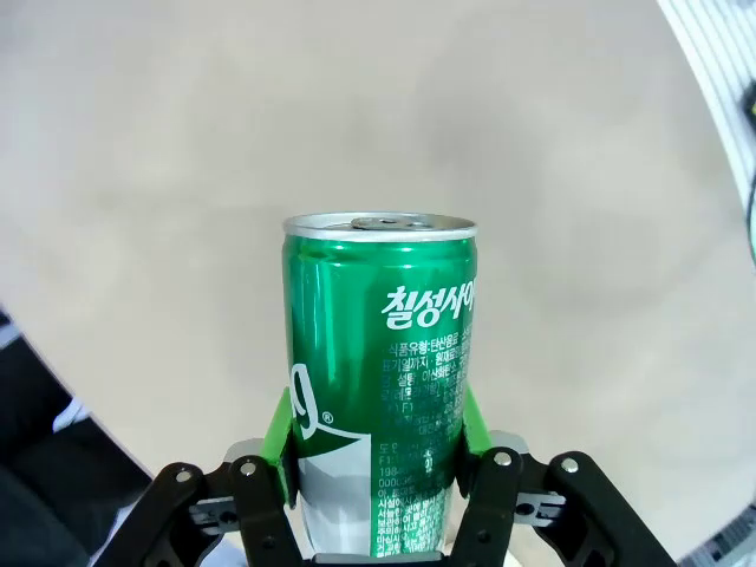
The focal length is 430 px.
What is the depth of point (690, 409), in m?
0.35
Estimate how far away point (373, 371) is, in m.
0.10
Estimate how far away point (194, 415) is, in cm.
32.2
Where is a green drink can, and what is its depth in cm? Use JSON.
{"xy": [379, 284], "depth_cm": 9.3}
